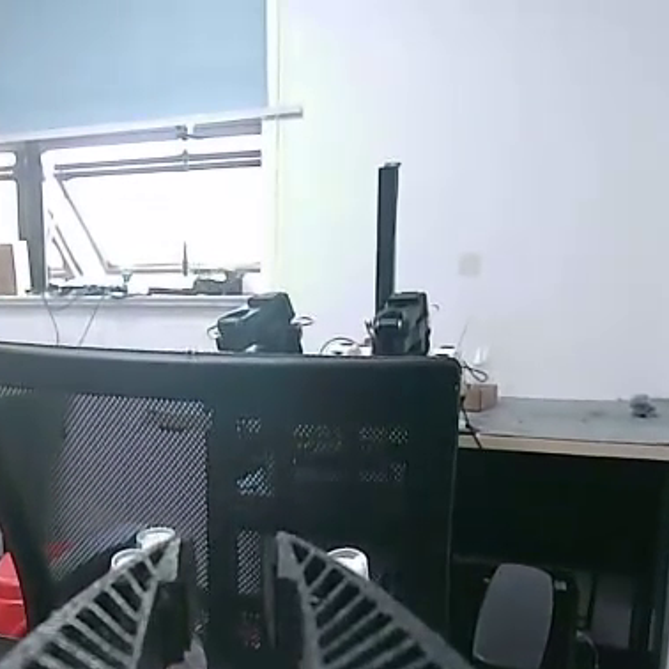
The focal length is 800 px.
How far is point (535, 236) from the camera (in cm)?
186.7
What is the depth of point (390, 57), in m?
1.921
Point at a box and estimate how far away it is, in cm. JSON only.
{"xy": [2, 264], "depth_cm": 240.1}
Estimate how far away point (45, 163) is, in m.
2.359
